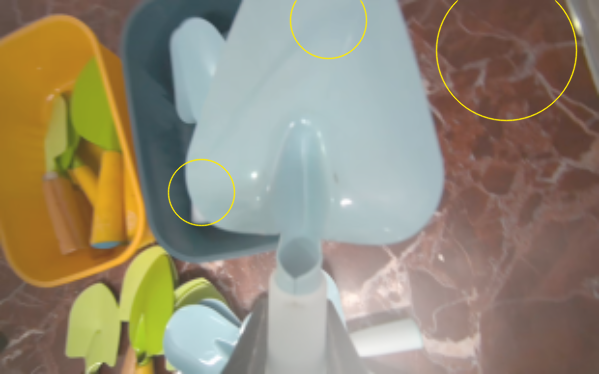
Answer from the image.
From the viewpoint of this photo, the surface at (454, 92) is 24 cm away.
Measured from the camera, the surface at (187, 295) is 25 cm away.
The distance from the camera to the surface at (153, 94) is 23 cm.
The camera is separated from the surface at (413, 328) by 23 cm.
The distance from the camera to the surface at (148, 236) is 22 cm.
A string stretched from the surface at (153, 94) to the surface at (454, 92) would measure 34 cm.
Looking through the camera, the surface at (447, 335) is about 24 cm away.
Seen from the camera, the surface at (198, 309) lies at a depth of 24 cm.
